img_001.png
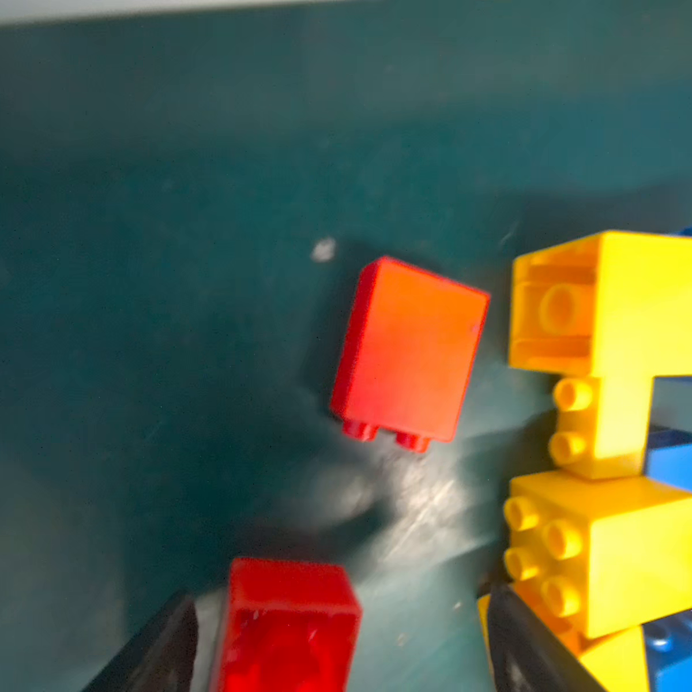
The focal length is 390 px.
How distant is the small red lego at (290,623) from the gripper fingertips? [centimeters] 1.3 cm
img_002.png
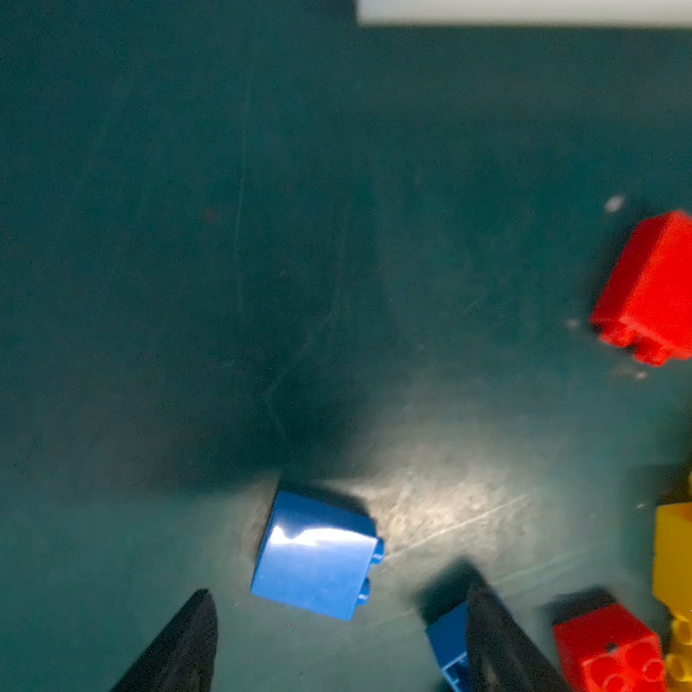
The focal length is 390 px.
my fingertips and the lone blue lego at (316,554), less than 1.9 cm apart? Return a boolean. false
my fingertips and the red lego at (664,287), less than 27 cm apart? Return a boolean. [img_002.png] true
